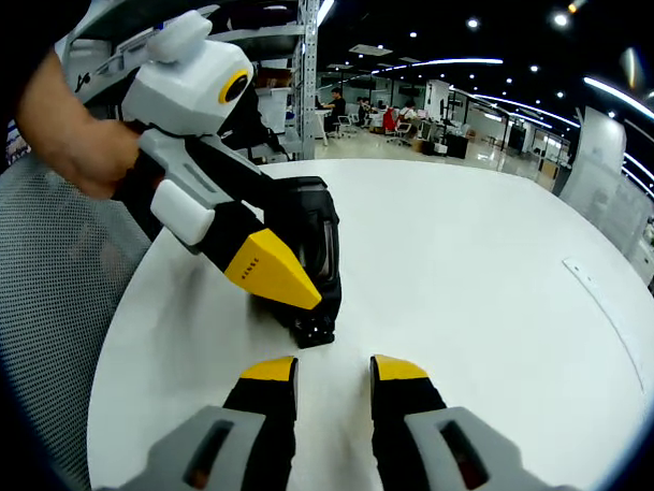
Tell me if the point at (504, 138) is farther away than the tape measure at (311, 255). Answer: Yes
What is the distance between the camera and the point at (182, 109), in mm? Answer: Relative to the camera, the point at (182, 109) sits at a depth of 86 mm.
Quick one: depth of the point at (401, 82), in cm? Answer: The range from the camera to the point at (401, 82) is 474.0 cm.
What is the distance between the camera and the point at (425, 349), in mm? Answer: The depth of the point at (425, 349) is 135 mm.
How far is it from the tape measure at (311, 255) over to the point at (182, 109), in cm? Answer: The distance from the tape measure at (311, 255) to the point at (182, 109) is 11.3 cm.
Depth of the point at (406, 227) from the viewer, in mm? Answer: From the lens, the point at (406, 227) is about 263 mm away.
